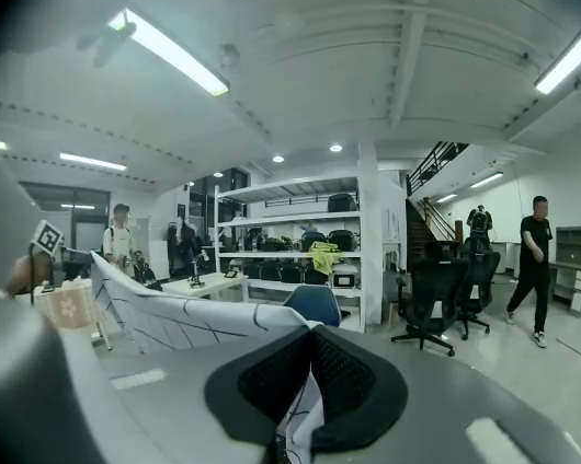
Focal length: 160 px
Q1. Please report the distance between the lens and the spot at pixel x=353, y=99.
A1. Estimated at 1.62 m.

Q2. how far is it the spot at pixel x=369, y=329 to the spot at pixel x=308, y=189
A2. About 1.98 m apart.

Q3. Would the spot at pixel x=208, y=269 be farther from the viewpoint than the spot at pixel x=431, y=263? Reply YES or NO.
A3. YES

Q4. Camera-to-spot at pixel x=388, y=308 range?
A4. I'd say 1.83 m.

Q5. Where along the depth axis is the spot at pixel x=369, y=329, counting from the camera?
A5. Maybe 1.69 m.

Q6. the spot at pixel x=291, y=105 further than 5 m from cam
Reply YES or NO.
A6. NO

